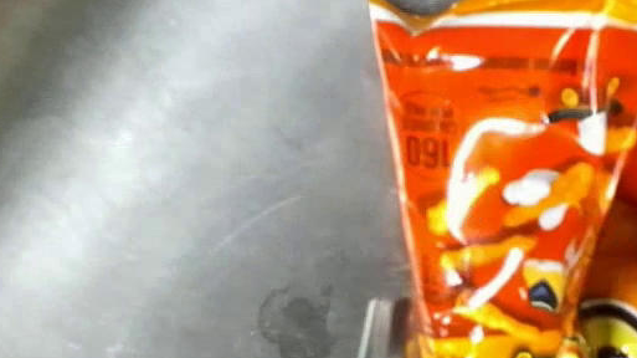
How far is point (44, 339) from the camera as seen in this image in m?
0.253

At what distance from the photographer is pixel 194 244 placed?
23.9 cm

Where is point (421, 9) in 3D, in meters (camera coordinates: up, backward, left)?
(0.039, -0.212, -0.024)

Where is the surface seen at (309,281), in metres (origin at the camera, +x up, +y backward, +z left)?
(-0.027, -0.240, 0.002)

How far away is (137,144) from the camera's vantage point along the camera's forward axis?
23.1 centimetres

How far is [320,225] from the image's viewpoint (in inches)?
9.22

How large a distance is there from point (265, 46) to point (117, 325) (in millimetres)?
87

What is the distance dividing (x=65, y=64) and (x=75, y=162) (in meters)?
0.024

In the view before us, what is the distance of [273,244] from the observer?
0.779 ft

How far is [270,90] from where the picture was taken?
22.3 cm

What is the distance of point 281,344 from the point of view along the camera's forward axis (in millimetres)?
248

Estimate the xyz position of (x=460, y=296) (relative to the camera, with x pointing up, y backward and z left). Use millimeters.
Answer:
(-22, -171, -27)

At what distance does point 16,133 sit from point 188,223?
0.045 m

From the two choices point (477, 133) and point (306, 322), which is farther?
point (306, 322)

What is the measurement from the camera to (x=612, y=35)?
0.532 feet

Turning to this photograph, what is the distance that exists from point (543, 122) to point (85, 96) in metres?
0.115

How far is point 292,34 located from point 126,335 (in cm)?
9.4

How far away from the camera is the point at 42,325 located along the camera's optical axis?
251 millimetres

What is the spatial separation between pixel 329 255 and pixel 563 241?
0.085 m
